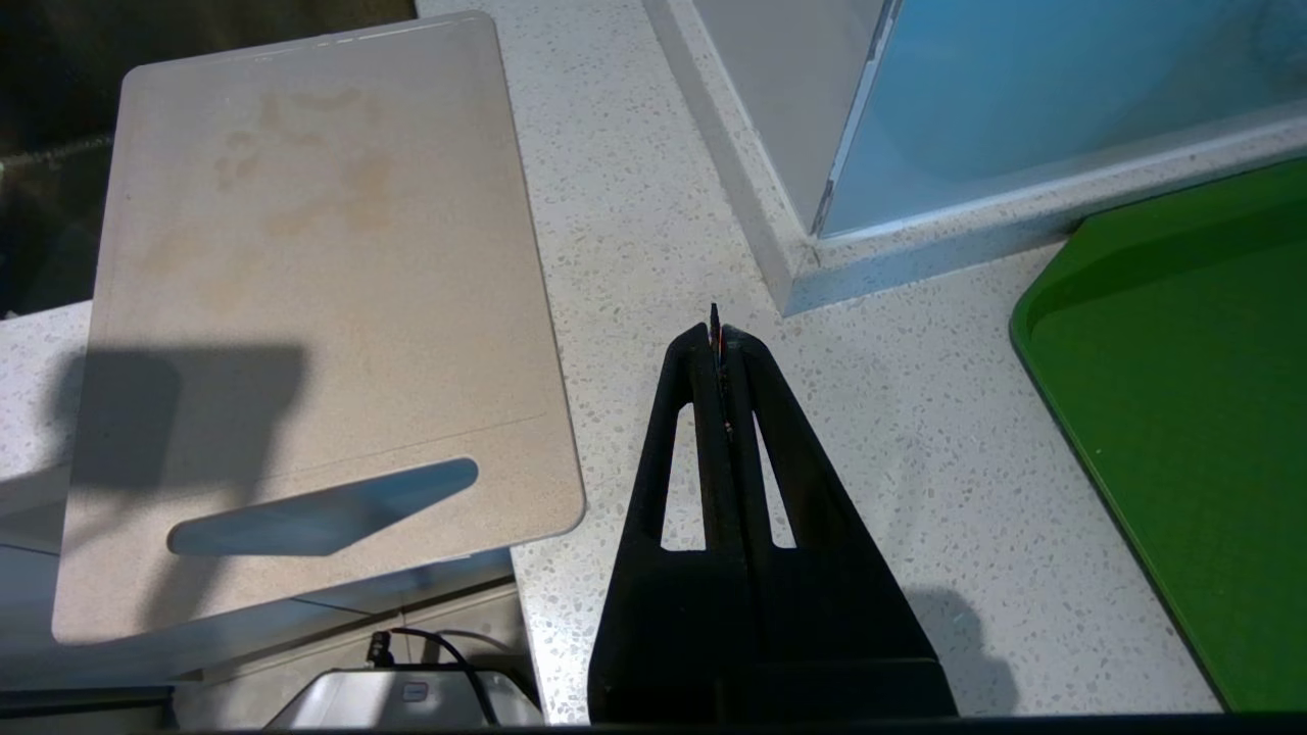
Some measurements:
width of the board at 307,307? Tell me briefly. The board at 307,307: about 24.4 cm.
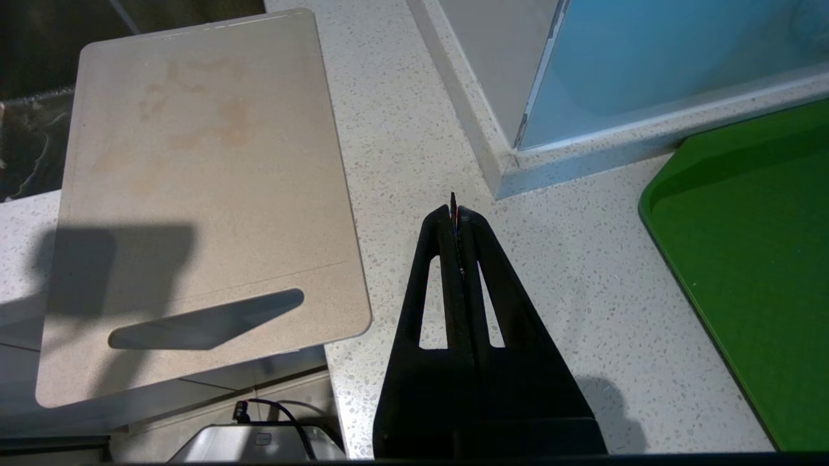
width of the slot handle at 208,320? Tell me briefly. The slot handle at 208,320: about 3.1 cm.
